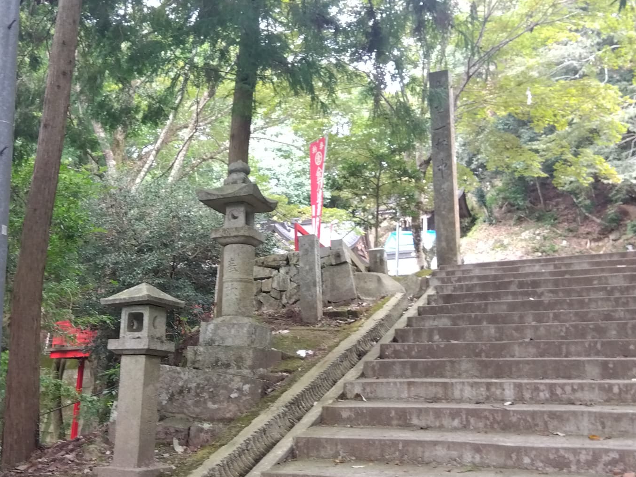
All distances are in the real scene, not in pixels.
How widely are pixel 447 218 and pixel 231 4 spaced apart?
5480mm

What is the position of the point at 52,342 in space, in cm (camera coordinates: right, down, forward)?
(-476, 187, 1106)

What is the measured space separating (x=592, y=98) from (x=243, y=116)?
9663mm

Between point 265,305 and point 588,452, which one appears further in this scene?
point 265,305

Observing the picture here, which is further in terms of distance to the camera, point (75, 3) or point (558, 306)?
point (558, 306)

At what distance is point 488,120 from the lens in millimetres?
16578

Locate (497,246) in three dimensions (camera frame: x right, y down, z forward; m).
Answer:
(7.35, 0.32, 26.01)

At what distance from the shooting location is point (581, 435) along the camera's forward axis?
4.33 m

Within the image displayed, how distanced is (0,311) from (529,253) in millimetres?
22946

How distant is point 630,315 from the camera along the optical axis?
645 centimetres

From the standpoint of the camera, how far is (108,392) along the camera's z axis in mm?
8494

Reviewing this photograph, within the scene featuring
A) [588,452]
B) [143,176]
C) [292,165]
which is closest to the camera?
[588,452]

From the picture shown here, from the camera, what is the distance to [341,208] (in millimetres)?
13227

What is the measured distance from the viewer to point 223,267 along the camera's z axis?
608cm

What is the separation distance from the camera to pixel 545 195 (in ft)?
88.0

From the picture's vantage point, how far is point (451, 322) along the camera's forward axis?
23.5 feet

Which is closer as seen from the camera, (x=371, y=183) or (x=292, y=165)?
(x=371, y=183)

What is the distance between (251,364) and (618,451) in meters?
3.03

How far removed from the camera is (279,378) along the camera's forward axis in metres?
5.76

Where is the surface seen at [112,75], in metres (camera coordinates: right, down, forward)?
(-2.68, -2.12, 8.00)

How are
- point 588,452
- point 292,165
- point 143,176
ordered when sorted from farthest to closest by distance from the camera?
point 292,165 → point 143,176 → point 588,452

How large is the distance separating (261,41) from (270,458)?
4762 millimetres

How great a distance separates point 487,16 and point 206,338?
10.7 meters
